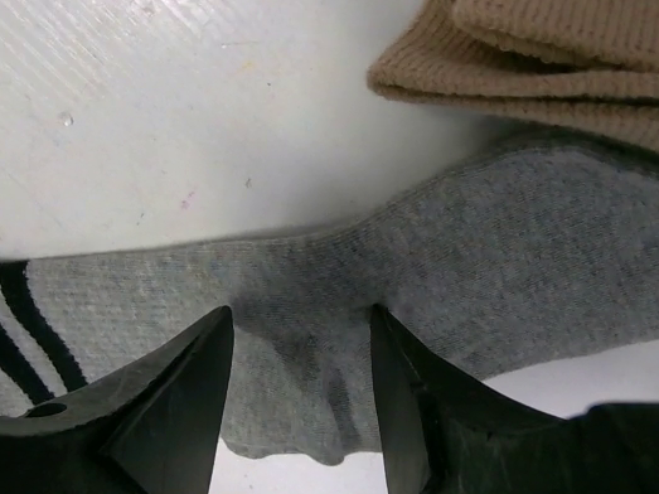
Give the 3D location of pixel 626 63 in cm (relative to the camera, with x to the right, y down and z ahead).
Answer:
(5.1, -3.1, 8.6)

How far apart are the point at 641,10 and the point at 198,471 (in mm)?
125

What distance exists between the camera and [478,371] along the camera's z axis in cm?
15.7

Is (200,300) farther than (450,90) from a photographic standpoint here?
Yes

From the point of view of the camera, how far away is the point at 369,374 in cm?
16.6

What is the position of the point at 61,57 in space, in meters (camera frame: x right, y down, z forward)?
(-0.065, -0.046, 0.119)

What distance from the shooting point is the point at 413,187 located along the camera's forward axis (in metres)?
0.126

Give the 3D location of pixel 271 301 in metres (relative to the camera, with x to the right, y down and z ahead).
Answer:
(-0.018, 0.017, 0.152)

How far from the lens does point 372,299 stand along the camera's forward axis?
0.144m

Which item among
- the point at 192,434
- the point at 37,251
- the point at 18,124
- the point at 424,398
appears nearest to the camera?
the point at 424,398

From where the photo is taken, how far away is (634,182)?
4.24 inches

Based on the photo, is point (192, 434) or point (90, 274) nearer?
point (192, 434)

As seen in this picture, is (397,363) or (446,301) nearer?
(397,363)

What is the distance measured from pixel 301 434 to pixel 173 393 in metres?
0.100

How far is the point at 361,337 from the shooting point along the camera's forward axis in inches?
6.14

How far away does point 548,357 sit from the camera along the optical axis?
0.491 ft

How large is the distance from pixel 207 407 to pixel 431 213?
0.072m

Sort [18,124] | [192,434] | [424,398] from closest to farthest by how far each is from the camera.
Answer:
[424,398] < [192,434] < [18,124]

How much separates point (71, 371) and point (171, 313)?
0.184 feet

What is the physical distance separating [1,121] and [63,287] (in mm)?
60

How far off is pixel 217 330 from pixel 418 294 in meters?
0.056

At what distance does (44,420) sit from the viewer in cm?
6.7

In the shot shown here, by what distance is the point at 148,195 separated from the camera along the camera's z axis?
140mm
